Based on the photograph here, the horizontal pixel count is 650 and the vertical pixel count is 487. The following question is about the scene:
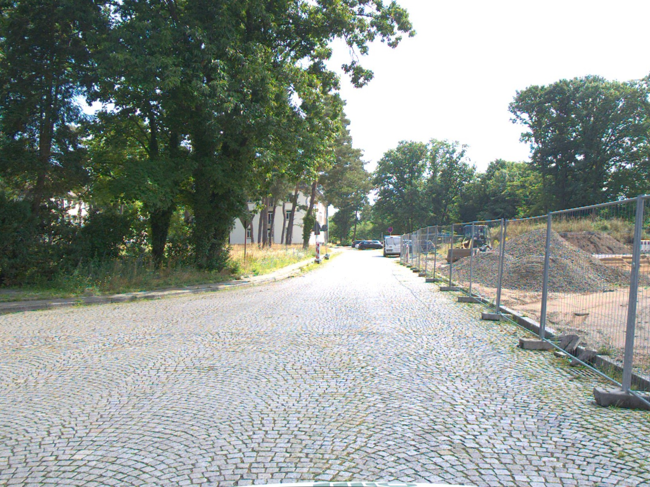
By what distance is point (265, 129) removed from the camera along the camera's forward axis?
24.8 metres

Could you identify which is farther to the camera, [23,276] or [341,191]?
[341,191]

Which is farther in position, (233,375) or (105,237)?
(105,237)

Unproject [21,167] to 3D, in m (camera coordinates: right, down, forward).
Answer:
(-10.12, -2.41, 21.95)

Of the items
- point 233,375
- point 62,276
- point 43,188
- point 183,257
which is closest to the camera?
point 233,375

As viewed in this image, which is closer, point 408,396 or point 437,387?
point 408,396

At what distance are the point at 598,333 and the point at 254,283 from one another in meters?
15.1

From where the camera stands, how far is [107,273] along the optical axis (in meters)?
21.5

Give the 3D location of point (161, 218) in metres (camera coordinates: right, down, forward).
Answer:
(-6.96, -1.01, 28.02)

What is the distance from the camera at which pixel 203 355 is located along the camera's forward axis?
29.5 ft

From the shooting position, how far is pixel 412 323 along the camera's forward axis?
12.4 m

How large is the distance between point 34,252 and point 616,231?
178 feet

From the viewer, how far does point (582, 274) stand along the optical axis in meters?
24.2

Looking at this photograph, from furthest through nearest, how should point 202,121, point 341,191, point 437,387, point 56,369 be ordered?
point 341,191 > point 202,121 > point 56,369 > point 437,387

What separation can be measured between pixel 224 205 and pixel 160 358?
17.4 meters

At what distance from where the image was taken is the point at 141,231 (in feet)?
81.6

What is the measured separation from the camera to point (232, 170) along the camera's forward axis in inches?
1082

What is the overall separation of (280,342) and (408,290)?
10205mm

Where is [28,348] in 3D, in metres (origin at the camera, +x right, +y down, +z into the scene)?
(-4.55, 1.54, 10.12)

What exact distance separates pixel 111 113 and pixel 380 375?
68.5ft

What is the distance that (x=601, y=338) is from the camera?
39.8 feet

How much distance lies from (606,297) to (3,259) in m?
19.6

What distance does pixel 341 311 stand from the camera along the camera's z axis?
14608 mm
